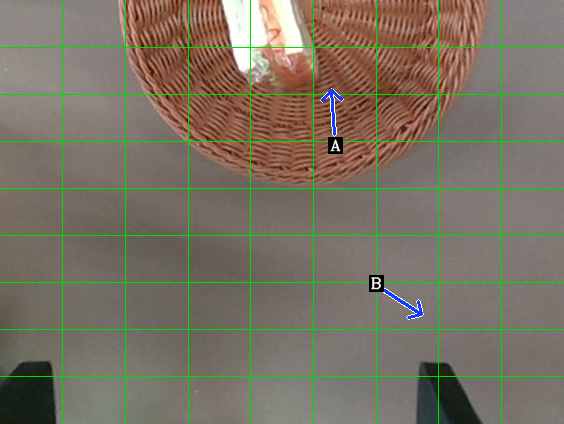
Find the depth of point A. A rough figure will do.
548 mm
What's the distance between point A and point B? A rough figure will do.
250 mm
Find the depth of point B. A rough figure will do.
638 mm
